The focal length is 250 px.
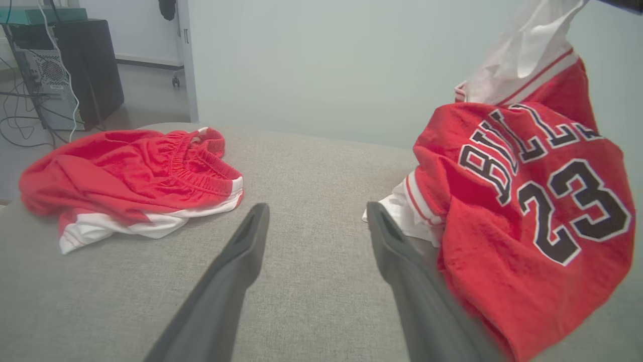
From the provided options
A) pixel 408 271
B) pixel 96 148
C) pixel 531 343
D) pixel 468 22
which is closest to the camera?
pixel 408 271

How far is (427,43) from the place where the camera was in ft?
2.160

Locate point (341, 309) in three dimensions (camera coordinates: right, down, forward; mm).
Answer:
(19, 111, 200)

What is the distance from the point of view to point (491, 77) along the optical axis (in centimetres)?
25.3

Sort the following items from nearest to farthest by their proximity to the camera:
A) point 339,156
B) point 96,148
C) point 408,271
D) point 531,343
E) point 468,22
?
point 408,271 < point 531,343 < point 96,148 < point 339,156 < point 468,22

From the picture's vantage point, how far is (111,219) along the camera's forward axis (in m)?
0.214

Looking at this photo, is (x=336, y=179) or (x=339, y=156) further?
(x=339, y=156)

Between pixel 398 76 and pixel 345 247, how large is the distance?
2.016 ft

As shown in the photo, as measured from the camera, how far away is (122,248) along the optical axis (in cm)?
21.8

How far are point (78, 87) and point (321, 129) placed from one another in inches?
44.18

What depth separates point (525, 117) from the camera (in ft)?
0.736

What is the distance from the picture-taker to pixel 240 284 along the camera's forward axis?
7.3 cm

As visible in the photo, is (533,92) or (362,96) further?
(362,96)

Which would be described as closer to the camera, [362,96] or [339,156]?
[339,156]

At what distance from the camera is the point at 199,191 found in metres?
0.252

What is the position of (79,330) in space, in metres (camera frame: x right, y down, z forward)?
(-0.170, 0.112, 0.164)

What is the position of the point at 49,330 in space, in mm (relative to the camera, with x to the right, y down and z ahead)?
(-192, 111, 161)

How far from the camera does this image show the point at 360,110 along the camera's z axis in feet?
2.504

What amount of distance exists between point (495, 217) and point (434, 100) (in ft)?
2.019

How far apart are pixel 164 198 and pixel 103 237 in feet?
0.203

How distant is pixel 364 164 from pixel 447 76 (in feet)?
1.660

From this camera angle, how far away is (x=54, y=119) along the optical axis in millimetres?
1049

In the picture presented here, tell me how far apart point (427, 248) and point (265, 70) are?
0.639 metres
